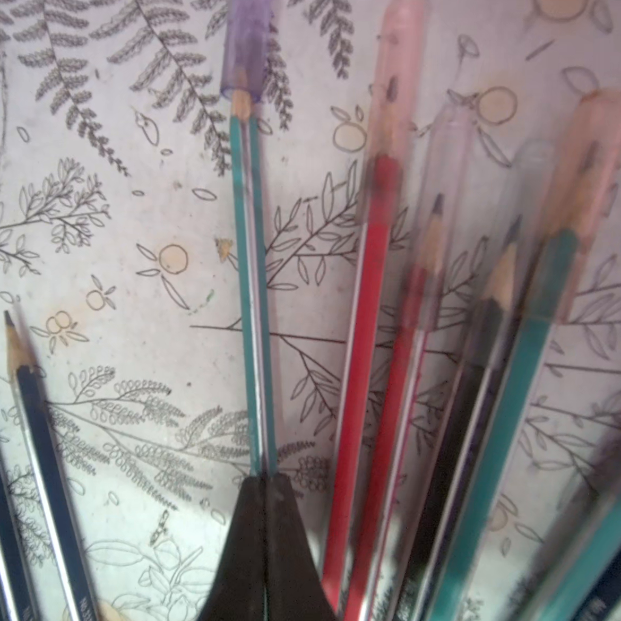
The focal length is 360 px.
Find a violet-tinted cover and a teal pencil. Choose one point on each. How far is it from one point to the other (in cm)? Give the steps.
Violet-tinted cover: at (243, 69), depth ≈ 9.1 cm
Teal pencil: at (604, 113), depth ≈ 7.7 cm
Gap in the image plane ≈ 8.0 cm
Depth gap = 9.1 − 7.7 = 1.4 cm
Total distance = √(gap in the image plane² + depth gap²) = √(8.0² + 1.4²) = 8.1 cm
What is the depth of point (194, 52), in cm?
9.5
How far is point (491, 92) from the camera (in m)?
0.084
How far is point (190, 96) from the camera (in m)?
0.096
